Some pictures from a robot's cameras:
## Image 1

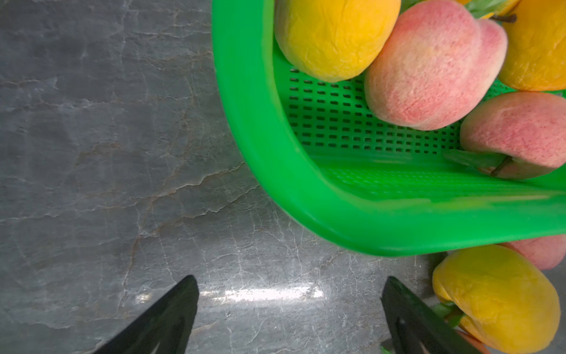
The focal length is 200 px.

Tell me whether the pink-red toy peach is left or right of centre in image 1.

right

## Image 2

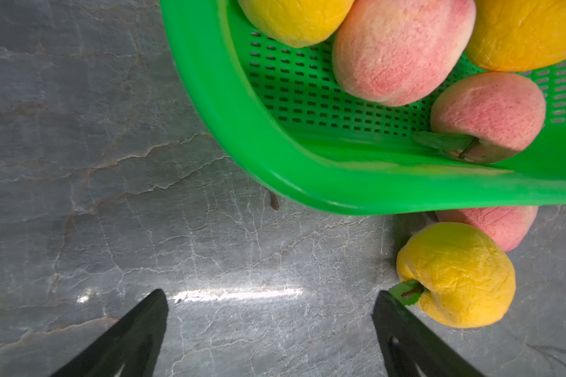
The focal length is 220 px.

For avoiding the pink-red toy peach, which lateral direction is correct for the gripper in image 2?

left

